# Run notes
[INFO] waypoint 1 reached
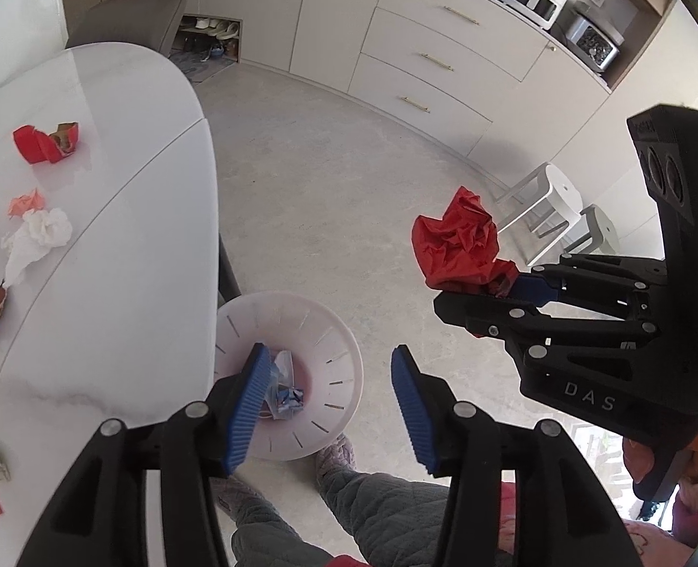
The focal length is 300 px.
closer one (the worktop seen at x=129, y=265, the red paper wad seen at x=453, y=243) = the red paper wad
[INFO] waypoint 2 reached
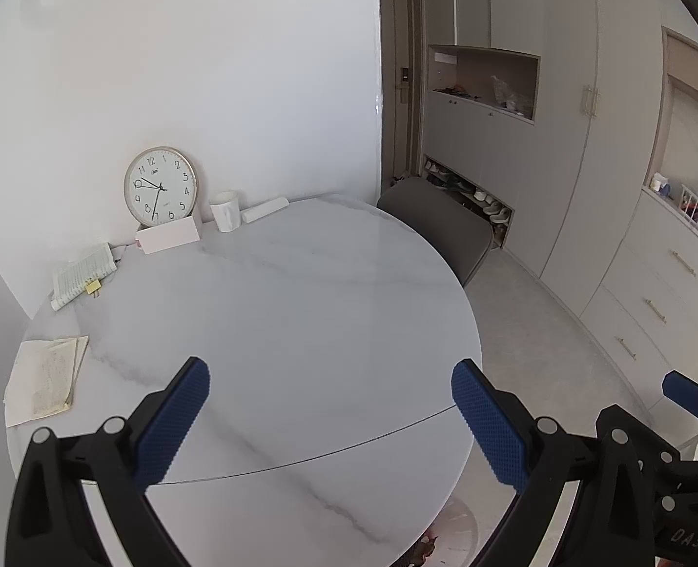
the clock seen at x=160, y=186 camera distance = 72.8cm
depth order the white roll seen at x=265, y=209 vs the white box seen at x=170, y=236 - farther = the white roll
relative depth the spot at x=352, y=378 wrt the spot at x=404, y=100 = -193.7cm
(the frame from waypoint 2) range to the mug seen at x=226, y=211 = 77.6cm
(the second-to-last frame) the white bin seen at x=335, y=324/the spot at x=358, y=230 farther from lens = the spot at x=358, y=230
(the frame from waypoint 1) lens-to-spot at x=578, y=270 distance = 13.0cm
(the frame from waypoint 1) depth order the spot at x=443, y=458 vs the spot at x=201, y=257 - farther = the spot at x=201, y=257
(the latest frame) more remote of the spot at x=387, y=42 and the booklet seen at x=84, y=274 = the spot at x=387, y=42
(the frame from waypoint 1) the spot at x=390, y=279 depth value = 109.8cm
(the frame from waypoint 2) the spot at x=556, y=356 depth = 123.8cm
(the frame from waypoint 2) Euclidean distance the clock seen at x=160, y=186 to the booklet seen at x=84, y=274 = 36.4cm
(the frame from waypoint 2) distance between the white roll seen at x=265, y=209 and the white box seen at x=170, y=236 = 30.3cm
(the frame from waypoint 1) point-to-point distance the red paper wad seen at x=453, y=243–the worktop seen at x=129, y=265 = 22.4cm
